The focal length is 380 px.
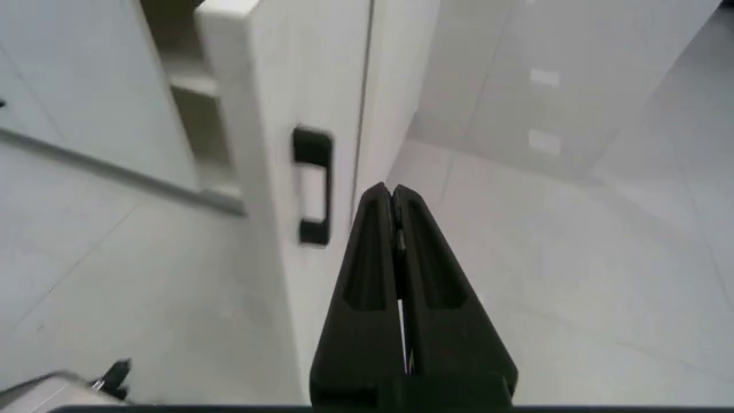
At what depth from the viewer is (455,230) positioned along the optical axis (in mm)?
1022

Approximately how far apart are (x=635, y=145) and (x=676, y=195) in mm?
228

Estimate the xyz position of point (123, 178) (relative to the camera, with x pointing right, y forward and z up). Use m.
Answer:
(-0.697, 1.059, 0.098)

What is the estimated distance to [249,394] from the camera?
0.727m

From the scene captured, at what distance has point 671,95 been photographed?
4.868ft

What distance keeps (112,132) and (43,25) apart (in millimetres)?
236

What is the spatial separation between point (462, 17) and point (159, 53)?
732 millimetres

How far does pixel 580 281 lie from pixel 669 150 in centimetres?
71.9

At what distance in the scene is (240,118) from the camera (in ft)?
0.510

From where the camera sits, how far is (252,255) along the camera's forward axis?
921mm

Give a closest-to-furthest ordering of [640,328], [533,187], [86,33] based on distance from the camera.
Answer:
[86,33]
[640,328]
[533,187]

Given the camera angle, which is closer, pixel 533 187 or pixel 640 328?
pixel 640 328

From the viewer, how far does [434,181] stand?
1.128 metres

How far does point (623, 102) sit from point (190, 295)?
4.007ft

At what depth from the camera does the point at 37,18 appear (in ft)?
2.205

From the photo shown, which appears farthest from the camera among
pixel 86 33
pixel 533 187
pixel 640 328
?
pixel 533 187

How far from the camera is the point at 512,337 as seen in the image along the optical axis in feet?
2.758

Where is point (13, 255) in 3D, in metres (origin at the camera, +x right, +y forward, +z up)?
(-0.858, 0.895, -0.103)

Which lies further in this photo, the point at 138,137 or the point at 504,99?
the point at 504,99

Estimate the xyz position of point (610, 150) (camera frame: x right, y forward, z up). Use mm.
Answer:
(835, 1259, 210)

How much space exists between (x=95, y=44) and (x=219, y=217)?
467 mm

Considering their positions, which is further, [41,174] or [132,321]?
[41,174]

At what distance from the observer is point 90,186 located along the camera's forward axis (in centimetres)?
103.7
